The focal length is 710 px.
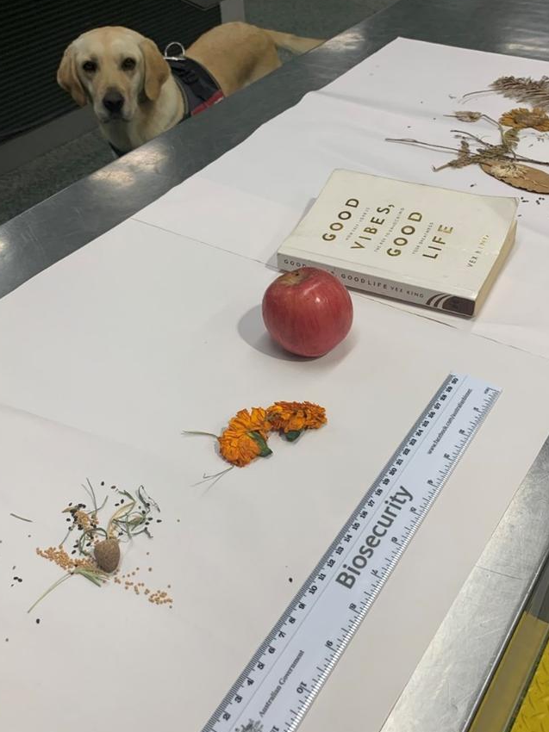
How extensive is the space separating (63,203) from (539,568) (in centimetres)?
82

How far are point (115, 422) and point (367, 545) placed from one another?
28cm

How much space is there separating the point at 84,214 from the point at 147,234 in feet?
0.42

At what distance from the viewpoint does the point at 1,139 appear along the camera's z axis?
2251 millimetres

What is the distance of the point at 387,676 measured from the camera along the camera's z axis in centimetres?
51

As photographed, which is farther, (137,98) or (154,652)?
(137,98)

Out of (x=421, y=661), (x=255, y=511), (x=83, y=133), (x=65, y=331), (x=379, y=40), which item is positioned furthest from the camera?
(x=83, y=133)

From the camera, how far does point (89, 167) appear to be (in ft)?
7.65

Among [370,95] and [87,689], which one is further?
[370,95]

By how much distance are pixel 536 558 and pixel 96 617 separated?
354 millimetres

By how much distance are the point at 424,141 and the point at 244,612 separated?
0.82 metres

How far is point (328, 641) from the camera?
1.72 feet

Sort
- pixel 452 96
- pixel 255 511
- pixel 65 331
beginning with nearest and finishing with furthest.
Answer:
pixel 255 511 < pixel 65 331 < pixel 452 96

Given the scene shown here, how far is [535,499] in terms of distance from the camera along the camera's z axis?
2.02ft

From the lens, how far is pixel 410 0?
1.62 meters

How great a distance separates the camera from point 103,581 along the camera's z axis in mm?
580

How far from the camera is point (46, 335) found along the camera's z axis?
2.67 feet

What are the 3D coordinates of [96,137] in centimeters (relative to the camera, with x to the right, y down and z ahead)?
(-62, -81, 248)

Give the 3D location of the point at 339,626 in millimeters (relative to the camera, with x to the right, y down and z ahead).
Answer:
(48, 195, 533)

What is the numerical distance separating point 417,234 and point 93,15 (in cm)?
188

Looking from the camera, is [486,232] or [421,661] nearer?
[421,661]

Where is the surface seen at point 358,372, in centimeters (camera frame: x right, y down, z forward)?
(9, 1, 74)

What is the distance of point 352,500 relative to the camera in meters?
0.62
